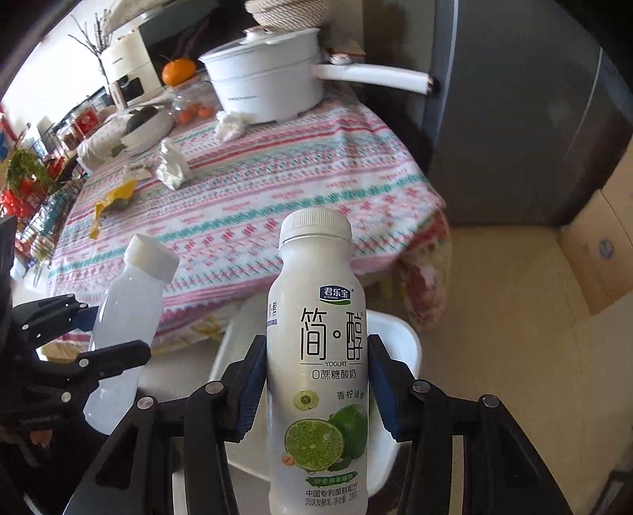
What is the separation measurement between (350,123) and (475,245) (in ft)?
1.560

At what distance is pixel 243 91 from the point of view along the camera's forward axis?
314 millimetres

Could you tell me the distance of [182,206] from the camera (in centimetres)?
32.0

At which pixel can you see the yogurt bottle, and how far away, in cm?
(319, 357), 9.1 cm

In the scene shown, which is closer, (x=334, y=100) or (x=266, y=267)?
(x=266, y=267)

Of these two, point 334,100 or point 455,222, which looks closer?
point 334,100

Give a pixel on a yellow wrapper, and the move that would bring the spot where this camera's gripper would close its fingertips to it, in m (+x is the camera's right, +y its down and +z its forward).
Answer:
(115,198), offset (-0.372, -0.183, 0.183)

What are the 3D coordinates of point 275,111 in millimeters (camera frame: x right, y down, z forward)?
(-78, -302, 363)

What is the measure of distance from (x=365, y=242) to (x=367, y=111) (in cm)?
32.3

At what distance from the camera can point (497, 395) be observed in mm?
410

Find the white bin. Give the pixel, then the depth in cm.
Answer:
(400, 337), 26.7 cm

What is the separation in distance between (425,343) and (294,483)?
473 millimetres

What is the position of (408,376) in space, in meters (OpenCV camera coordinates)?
(0.035, 0.038, 0.085)

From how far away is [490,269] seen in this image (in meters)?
0.543

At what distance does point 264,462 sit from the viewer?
0.223 m

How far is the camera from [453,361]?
0.458 m

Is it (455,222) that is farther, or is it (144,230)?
(455,222)

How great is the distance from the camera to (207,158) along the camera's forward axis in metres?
0.373

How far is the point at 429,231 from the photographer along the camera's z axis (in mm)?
252
